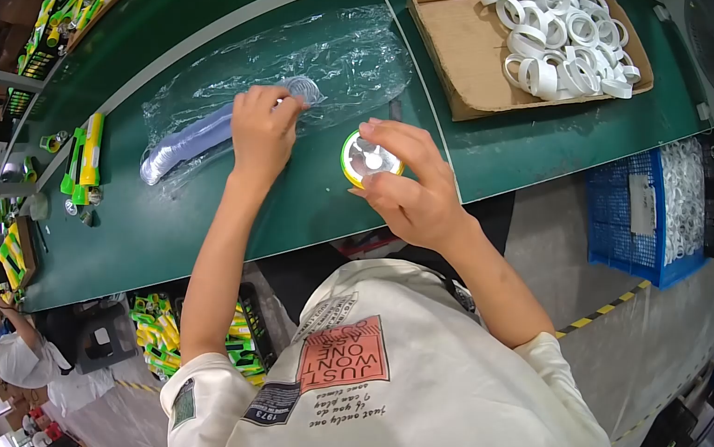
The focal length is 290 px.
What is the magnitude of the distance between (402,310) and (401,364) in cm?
10.1

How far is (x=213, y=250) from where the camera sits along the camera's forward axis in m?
0.32

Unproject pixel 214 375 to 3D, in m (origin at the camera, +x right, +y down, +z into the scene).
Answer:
(-0.154, 0.168, 0.254)

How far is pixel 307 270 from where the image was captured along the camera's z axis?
562 mm

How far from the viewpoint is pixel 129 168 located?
1.408 ft

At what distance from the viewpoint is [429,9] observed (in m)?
0.33

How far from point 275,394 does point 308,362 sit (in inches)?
2.19

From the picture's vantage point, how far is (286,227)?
0.40 meters

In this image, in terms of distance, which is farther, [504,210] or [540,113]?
[504,210]

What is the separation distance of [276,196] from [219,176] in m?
0.10

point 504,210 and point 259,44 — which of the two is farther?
point 504,210

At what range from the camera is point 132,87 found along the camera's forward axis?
409 millimetres

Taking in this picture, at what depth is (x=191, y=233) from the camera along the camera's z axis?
428 mm

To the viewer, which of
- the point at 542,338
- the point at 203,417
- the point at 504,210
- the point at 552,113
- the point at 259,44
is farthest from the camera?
the point at 504,210

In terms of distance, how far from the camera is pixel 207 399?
0.741ft

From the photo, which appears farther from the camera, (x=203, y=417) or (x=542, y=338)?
(x=542, y=338)

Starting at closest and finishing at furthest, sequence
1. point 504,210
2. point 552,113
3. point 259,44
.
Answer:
point 552,113 < point 259,44 < point 504,210

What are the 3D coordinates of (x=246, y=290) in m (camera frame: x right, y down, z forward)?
(-0.487, 0.298, 1.176)

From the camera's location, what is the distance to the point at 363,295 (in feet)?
1.41

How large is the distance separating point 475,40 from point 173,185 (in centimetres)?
53.8

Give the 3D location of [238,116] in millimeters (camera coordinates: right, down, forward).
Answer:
(-134, -122, 289)

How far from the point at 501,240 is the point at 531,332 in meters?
0.27

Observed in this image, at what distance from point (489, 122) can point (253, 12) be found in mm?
422
